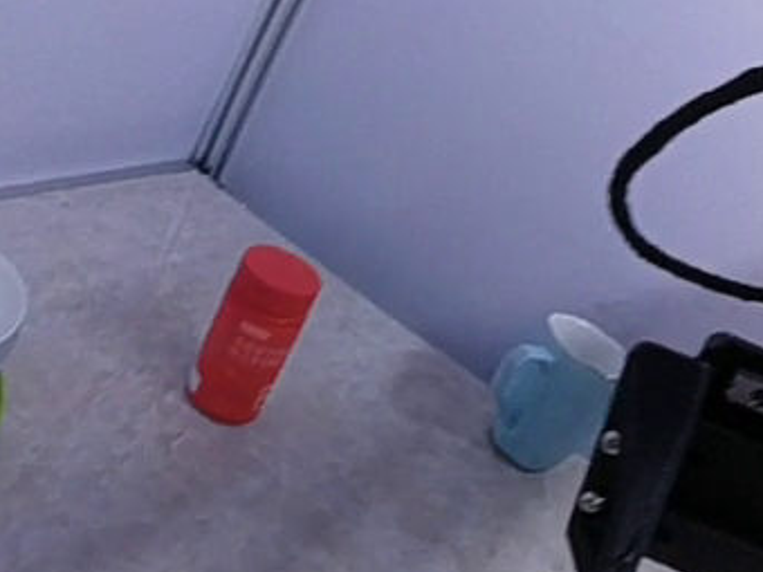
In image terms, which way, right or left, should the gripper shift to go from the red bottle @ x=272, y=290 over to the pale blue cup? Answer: right
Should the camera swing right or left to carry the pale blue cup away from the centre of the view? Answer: left
